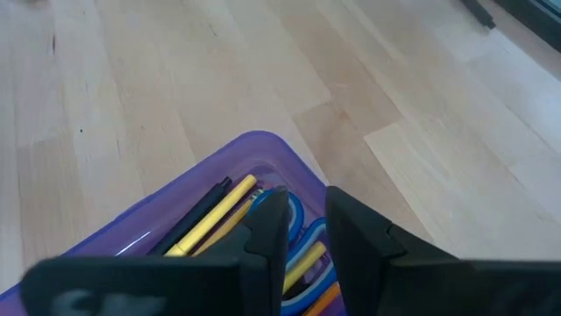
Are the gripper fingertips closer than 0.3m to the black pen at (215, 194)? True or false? True.
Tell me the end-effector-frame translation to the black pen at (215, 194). 0.062m to the left / 0.047m down / 0.100m forward.
